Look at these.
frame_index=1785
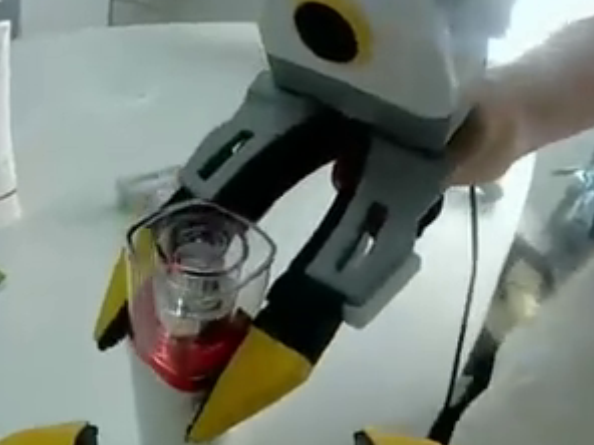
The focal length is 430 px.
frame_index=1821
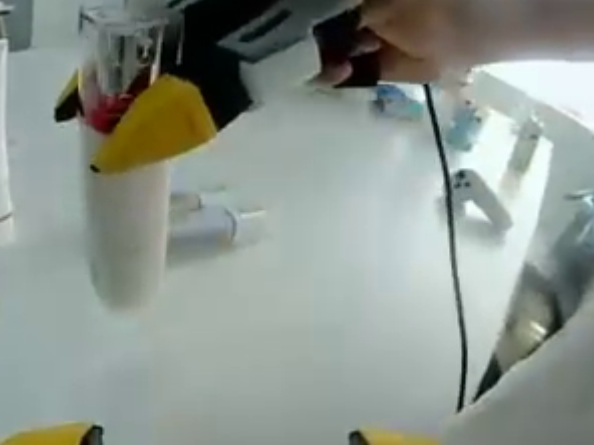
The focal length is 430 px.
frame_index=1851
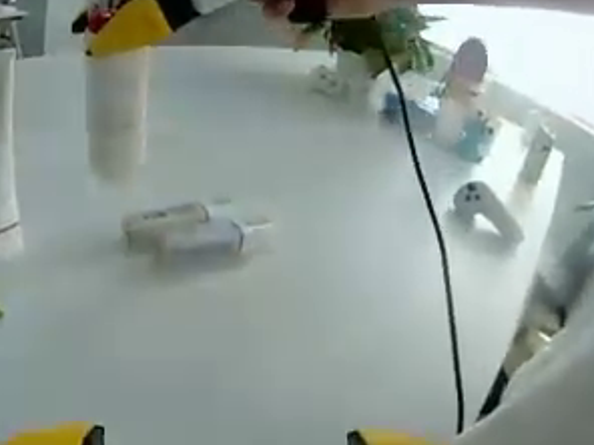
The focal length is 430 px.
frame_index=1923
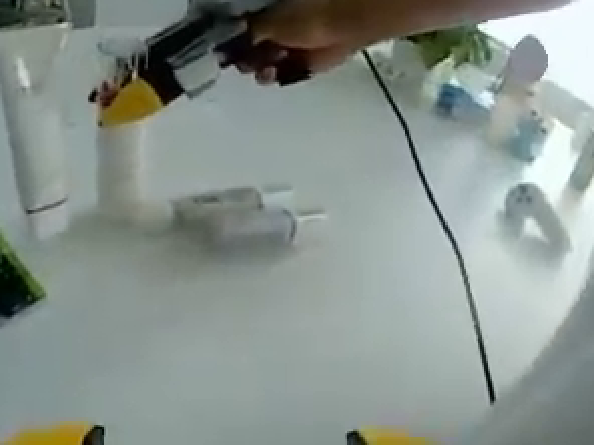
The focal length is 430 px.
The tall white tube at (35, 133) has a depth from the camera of 271 millimetres.
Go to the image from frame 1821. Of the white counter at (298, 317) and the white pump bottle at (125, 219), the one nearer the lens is the white pump bottle.
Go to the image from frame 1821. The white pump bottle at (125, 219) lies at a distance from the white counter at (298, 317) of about 201 millimetres.
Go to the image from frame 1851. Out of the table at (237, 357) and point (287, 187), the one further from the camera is point (287, 187).
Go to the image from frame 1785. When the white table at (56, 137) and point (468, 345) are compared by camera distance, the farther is the white table at (56, 137).
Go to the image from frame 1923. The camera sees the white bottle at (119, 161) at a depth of 332 millimetres.
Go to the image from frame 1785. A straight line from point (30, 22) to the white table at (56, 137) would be 2422 millimetres long.
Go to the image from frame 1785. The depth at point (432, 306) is 386 millimetres.
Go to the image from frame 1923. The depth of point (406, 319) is 367 millimetres.
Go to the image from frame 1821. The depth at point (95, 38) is 142 millimetres.
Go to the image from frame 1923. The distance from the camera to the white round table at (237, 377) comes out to 277 millimetres.
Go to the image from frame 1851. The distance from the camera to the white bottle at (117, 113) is 255 millimetres.
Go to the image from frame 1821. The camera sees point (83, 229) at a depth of 366 millimetres.
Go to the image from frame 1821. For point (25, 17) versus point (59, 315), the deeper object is point (25, 17).
